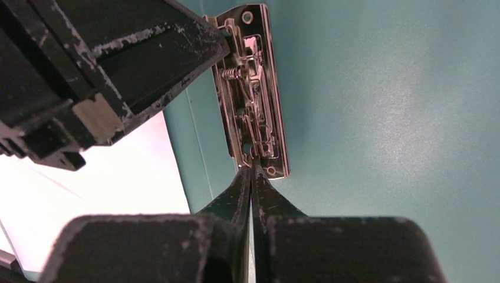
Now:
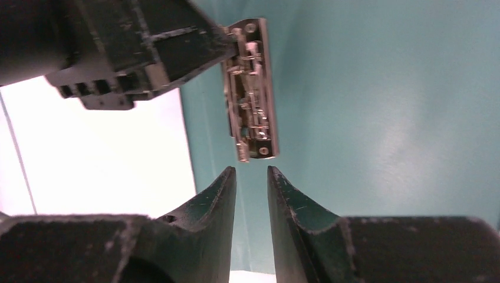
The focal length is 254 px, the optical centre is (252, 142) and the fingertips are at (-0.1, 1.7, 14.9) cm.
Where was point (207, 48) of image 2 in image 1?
[190, 50]
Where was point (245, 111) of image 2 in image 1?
[246, 124]
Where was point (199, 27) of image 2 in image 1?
[174, 23]
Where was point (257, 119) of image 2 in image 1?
[261, 134]
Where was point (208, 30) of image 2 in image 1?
[189, 25]
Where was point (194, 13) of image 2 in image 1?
[165, 4]
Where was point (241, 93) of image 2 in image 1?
[239, 102]
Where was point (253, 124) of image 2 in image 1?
[257, 139]
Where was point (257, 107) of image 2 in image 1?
[261, 119]
